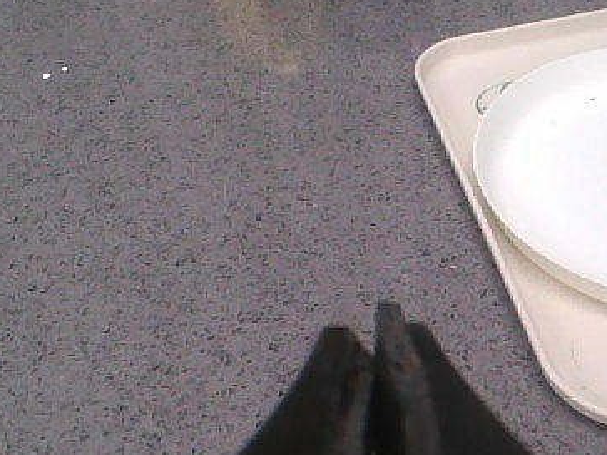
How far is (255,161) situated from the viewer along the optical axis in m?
0.434

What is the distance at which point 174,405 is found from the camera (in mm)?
329

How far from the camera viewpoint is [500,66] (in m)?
0.468

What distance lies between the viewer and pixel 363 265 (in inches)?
14.54

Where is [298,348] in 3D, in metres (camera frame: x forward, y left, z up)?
(0.341, 0.002, -0.050)

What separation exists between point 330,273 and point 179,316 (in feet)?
0.222

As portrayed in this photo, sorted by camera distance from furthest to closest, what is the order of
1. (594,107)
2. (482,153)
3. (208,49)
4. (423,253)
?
(208,49) → (594,107) → (482,153) → (423,253)

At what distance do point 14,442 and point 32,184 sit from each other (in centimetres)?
16.0

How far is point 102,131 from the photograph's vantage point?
1.553ft

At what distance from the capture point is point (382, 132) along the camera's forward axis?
44.0 centimetres

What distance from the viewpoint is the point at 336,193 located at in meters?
0.408

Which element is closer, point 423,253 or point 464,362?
point 464,362

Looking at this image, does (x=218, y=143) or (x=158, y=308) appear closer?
(x=158, y=308)

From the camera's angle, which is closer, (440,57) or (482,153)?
(482,153)

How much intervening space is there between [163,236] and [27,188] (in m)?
0.091

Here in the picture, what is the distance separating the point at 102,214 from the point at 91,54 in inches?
6.51

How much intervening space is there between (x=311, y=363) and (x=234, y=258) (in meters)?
0.278

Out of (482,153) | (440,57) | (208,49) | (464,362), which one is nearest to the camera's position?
(464,362)

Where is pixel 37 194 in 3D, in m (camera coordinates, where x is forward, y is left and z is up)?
(0.439, 0.137, 0.017)

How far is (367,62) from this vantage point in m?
0.493

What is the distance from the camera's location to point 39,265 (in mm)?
399

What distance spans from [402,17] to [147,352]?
287mm

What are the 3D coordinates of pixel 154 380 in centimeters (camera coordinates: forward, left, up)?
(33.9, 5.9, -6.1)
